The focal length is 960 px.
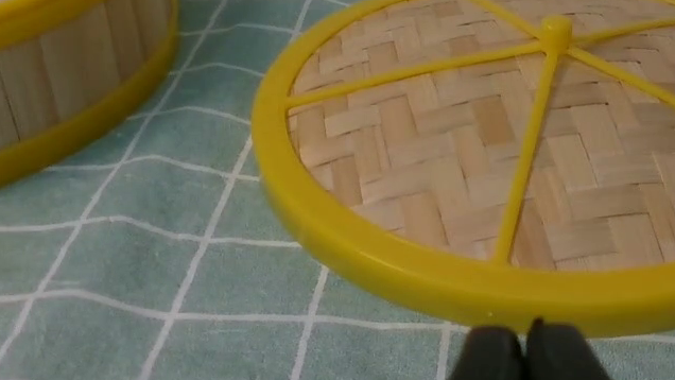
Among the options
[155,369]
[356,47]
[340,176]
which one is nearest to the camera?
[155,369]

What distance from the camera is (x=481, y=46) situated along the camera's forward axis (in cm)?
41.5

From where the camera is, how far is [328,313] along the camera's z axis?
1.113 feet

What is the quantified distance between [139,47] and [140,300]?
13.7 cm

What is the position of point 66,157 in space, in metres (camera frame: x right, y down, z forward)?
(-0.111, -0.014, 0.425)

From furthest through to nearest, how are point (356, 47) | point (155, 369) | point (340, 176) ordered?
1. point (356, 47)
2. point (340, 176)
3. point (155, 369)

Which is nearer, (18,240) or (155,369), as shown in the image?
(155,369)

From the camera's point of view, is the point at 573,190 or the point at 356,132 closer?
the point at 573,190

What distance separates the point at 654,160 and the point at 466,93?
3.24 inches

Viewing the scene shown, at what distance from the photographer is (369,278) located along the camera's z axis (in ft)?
1.12

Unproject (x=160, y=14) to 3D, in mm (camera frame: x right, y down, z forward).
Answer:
(-81, -82, 462)

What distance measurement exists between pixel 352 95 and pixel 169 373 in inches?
5.63

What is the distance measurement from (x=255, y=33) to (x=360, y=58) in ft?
0.28

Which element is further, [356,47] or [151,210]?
[356,47]

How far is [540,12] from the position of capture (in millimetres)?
444

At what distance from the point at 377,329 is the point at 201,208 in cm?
9.8

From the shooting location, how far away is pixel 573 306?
31.1 centimetres

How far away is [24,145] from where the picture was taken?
0.41m

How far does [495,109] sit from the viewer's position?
378 mm

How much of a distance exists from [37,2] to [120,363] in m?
0.15

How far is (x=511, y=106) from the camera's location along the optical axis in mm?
376

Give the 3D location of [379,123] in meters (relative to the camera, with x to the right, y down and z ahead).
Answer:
(0.017, -0.027, 0.389)

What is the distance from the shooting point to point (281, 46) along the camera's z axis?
0.49 meters
